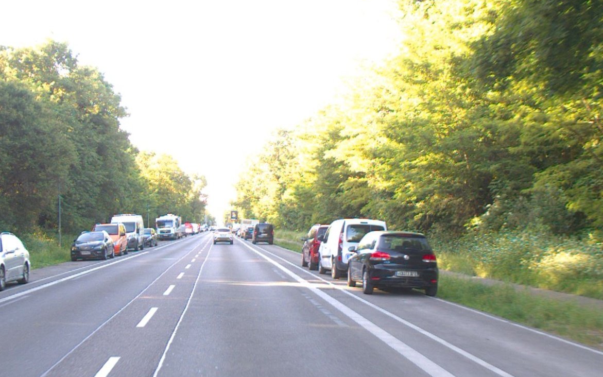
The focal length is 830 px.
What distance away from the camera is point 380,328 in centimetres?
1266

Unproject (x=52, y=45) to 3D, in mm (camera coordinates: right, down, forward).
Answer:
(-22069, -12151, 72809)

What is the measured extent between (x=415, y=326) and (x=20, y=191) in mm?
47535

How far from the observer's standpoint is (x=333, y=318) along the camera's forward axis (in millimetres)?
13736

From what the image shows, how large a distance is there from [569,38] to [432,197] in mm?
27413

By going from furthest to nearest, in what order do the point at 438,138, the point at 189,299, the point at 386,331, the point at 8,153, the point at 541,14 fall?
the point at 8,153 > the point at 438,138 > the point at 189,299 > the point at 541,14 > the point at 386,331

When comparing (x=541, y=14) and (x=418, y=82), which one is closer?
(x=541, y=14)

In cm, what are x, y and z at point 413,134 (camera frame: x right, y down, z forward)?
(505, -231, 3832)

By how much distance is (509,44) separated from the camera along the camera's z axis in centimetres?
1820

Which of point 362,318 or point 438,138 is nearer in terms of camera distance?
point 362,318

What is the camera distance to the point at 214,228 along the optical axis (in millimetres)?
75704

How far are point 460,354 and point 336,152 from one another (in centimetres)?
5003

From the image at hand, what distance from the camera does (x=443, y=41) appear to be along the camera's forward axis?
44597 millimetres

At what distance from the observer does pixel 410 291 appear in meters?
20.2

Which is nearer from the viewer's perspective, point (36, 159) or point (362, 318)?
point (362, 318)

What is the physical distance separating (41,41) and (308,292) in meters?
59.5

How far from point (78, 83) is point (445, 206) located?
40.4m

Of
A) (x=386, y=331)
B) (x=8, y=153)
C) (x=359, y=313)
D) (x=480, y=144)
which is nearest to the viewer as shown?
(x=386, y=331)

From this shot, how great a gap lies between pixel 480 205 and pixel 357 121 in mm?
22256

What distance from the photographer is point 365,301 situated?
55.9 feet

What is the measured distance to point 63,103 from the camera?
70367 millimetres

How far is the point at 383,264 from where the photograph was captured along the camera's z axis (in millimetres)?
19588

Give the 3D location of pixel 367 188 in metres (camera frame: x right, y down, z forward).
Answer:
(4.69, 0.00, 60.20)
